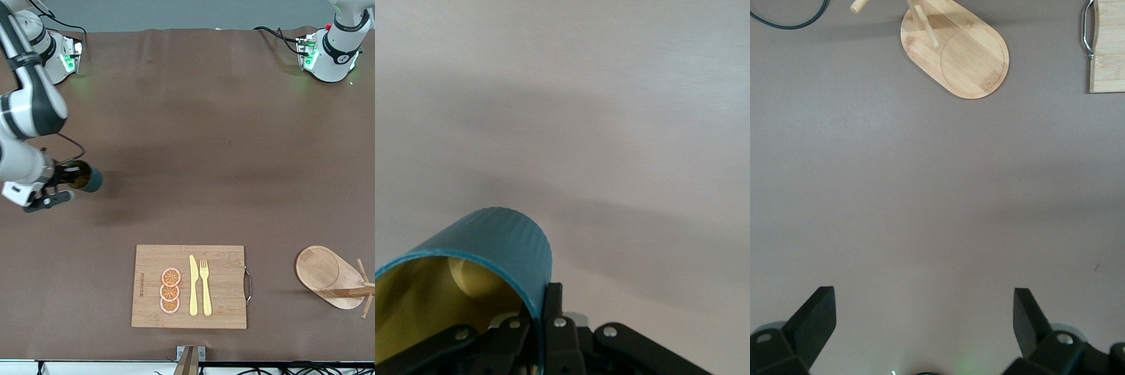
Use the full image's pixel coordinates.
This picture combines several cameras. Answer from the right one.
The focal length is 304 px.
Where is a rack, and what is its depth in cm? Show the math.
Location: (956, 50)
Opposite edges: (929, 75), (974, 15)
Span in the image = sqrt((974 - 929)^2 + (75 - 15)^2) = 75 px
True span ≈ 13.7 cm
Distance = focal length * true span / span in the image = 304 * 13.7 / 75 = 55.5 cm
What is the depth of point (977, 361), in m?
0.688
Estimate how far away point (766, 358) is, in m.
0.092
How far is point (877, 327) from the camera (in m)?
0.678
